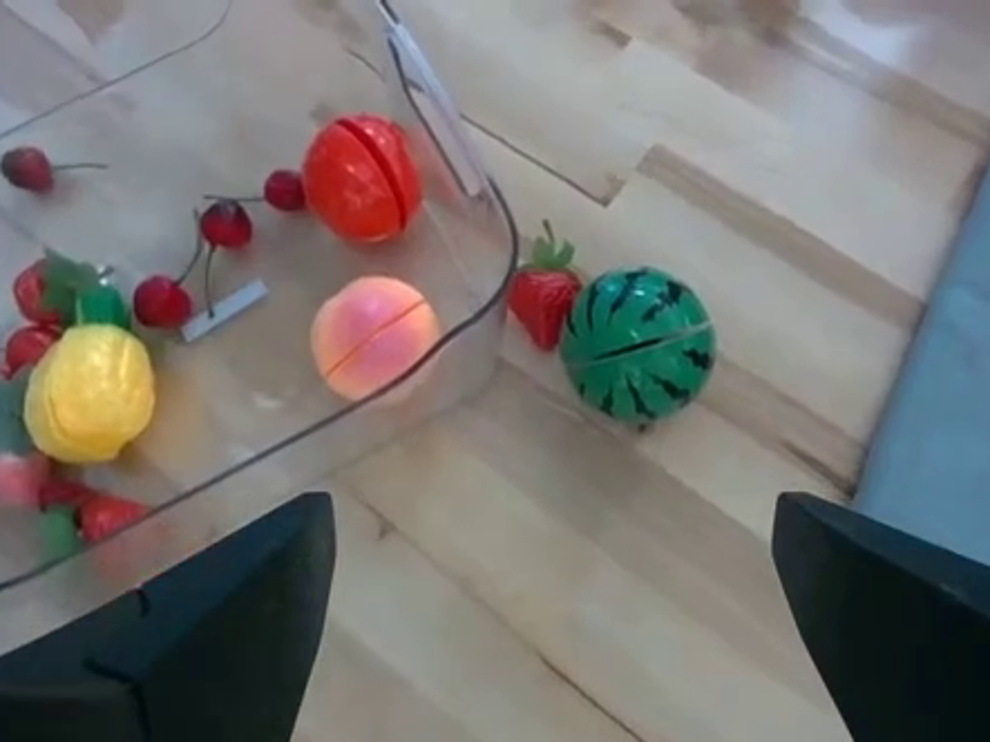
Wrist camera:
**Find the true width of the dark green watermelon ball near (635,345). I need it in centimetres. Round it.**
approx. 6 cm

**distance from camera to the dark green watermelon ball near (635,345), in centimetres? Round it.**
approx. 27 cm

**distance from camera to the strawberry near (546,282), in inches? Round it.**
approx. 12 in

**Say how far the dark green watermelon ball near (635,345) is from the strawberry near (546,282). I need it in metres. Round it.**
approx. 0.06 m

